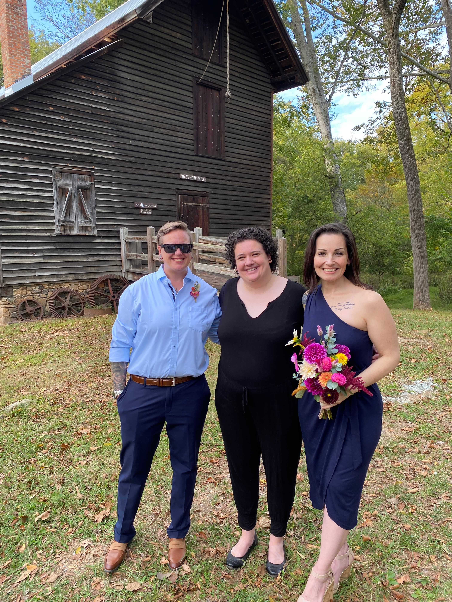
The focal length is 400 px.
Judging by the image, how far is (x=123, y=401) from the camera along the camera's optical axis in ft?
8.47

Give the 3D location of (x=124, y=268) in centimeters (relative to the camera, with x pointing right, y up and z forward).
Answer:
(-297, 97, 1187)

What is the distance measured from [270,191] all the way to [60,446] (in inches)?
517

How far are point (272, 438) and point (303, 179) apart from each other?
20.2 meters

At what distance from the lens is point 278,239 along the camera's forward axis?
8242mm

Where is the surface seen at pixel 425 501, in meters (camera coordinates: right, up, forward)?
(1.65, -1.66, 3.35)

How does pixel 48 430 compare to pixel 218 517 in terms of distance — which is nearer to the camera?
pixel 218 517

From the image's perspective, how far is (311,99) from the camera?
17.9m

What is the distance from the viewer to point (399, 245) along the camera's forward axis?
883 inches

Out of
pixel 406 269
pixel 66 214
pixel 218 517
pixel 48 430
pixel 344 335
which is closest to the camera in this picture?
pixel 344 335

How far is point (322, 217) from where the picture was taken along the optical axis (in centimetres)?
2077

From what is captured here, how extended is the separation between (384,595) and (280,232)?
909 centimetres

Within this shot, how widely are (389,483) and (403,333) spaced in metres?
6.20

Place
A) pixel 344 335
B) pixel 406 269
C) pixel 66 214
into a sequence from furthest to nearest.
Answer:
pixel 406 269, pixel 66 214, pixel 344 335

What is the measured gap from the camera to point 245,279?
8.00 ft

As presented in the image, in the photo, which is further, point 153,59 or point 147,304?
point 153,59

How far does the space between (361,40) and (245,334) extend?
2027 centimetres

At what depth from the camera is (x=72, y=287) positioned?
11.2 meters

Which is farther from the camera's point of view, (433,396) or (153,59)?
(153,59)

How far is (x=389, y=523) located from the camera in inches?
122

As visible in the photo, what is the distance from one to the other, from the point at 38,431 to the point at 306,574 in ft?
11.1

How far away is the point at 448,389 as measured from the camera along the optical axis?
5.77m

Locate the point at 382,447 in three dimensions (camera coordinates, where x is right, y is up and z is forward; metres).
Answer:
(1.64, -1.53, 4.22)
